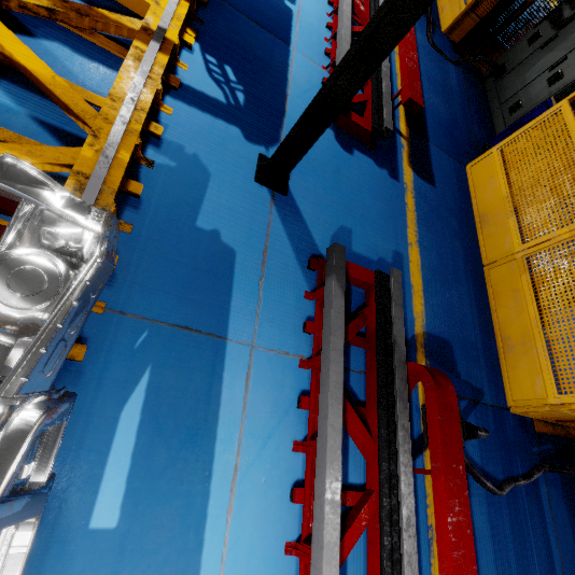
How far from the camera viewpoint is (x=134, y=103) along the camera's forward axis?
268cm

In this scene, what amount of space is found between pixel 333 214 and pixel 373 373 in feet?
5.74

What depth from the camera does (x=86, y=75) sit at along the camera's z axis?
2855 mm

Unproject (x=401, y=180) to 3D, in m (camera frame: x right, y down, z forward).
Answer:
(1.57, -1.47, 4.78)

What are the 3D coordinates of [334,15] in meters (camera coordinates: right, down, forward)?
(0.71, -4.09, 5.26)

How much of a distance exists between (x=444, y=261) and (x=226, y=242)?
3102 mm

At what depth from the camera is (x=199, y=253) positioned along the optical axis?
9.24 ft

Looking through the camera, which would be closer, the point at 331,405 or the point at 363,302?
the point at 331,405

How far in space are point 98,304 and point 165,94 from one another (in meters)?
2.11

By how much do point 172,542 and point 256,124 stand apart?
368cm

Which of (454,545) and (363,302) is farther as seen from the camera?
(363,302)

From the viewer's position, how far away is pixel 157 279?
257 centimetres

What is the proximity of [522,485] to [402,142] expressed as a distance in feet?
15.2

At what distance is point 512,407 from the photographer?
4.24m

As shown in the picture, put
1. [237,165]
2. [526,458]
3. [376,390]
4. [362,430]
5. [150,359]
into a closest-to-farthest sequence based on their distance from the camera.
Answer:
[150,359] → [362,430] → [376,390] → [237,165] → [526,458]

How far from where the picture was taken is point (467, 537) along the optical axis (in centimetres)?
243

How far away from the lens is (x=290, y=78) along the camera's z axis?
429 cm

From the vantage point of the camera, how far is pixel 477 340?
14.4ft

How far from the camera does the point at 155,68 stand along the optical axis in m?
2.97

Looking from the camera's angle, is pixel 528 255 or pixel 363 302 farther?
pixel 528 255

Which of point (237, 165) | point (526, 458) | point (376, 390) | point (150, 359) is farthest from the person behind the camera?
point (526, 458)

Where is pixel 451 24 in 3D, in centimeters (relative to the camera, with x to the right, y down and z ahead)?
(358, -572, 762)

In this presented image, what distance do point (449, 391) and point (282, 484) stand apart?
155cm
